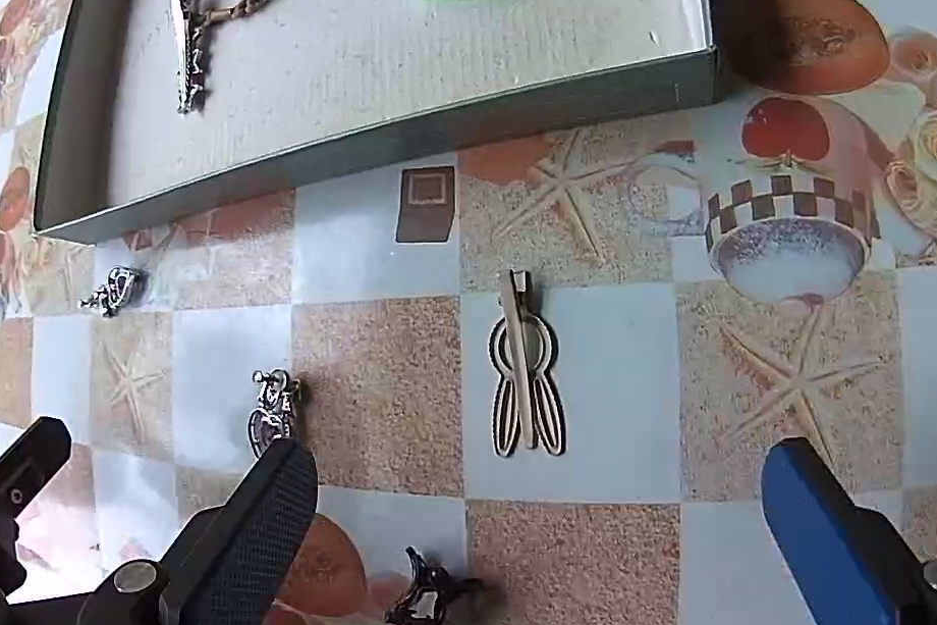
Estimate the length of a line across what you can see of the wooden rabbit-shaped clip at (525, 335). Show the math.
Real size ≈ 5.3 cm
Edge pixels: (524, 272), (529, 447)
Size in pixels = √((529 − 524)² + (447 − 272)²) = 175 px
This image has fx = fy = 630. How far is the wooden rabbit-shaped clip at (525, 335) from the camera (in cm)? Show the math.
Depth = focal length × real size ÷ size in pixels = 630 × 5.3 ÷ 175 = 19.1 cm
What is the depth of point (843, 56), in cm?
17.2
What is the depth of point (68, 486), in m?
0.24
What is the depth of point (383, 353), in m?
0.20
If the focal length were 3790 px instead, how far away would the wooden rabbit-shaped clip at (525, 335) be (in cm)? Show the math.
Depth = focal length × real size ÷ size in pixels = 3790 × 5.3 ÷ 175 = 114.8 cm
